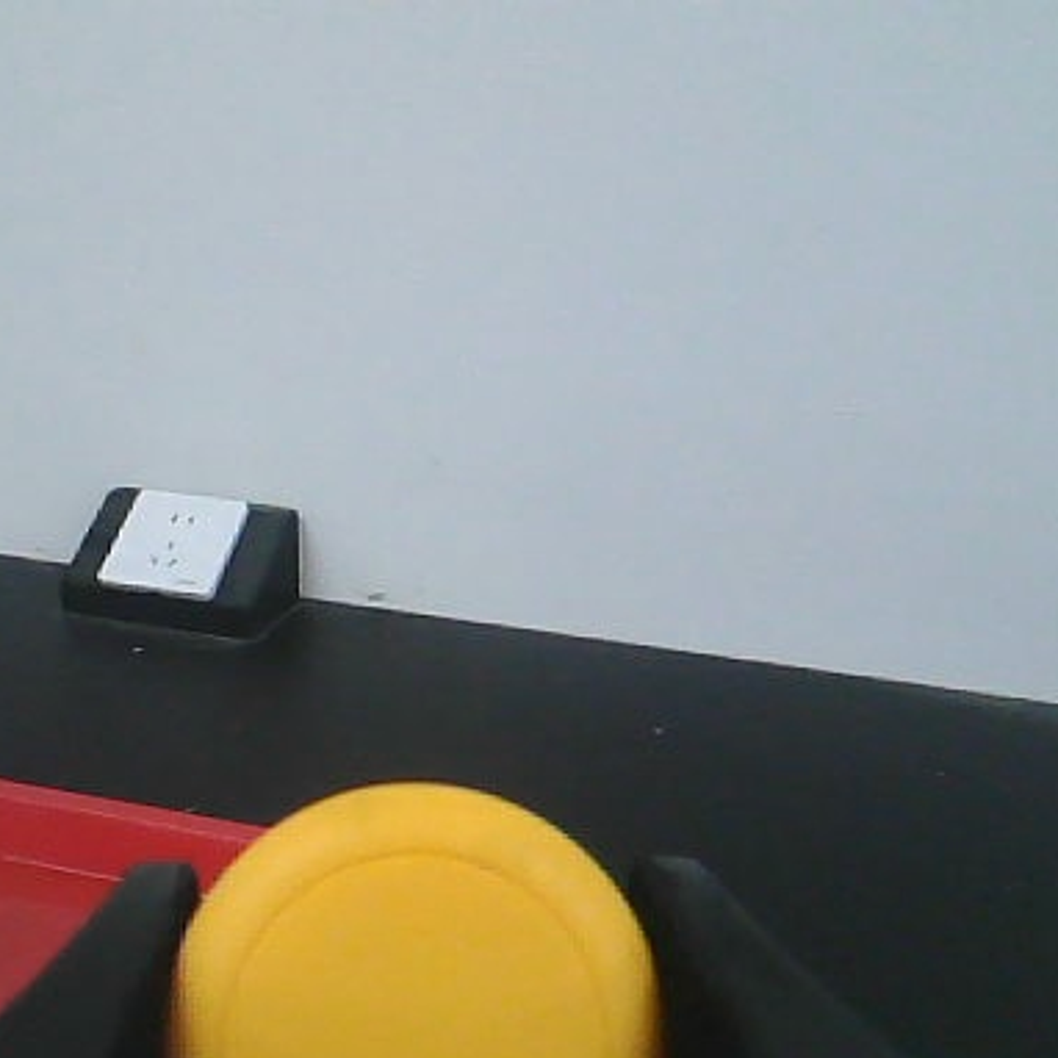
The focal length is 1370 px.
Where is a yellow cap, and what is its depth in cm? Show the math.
Position in the image: (416, 1012)
Edges: (175, 1053), (657, 1053)
Apparent size = 657 - 175 = 482 px
Actual size ~ 3.7 cm
Depth = focal length * actual size / apparent size = 1370 * 3.7 / 482 = 10.5 cm
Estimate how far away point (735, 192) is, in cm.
82.4
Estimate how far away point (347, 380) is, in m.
0.945
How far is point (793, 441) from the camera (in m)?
0.870
